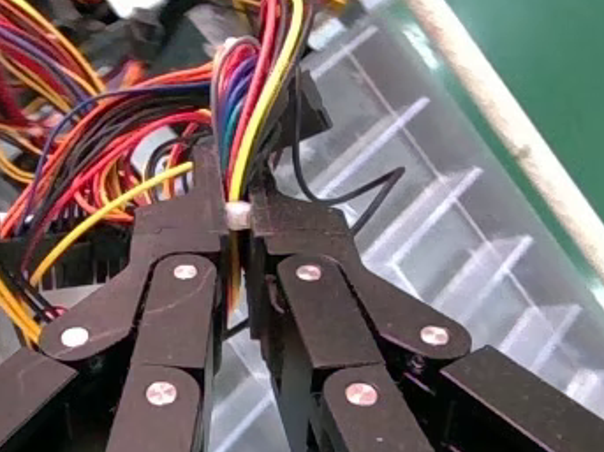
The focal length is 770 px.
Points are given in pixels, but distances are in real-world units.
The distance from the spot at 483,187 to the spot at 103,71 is 0.42 m.
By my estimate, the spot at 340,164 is 0.67 m from the camera.
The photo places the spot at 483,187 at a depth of 0.72 m.
